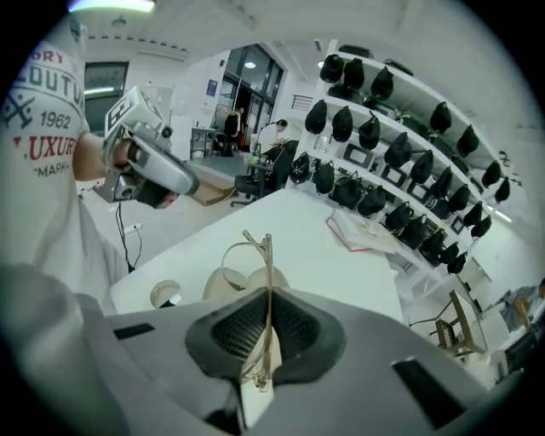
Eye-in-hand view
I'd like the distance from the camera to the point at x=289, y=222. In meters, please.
About 0.455 m.
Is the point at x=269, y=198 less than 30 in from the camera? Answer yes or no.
Yes.
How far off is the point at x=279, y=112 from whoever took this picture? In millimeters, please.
The point at x=279, y=112 sits about 4669 mm away.
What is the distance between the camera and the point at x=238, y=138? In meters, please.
3.823 m, roughly.
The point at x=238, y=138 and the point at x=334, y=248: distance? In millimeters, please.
It's about 4690 mm.
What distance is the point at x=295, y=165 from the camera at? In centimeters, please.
The camera is 96.3 cm from the point at x=295, y=165.
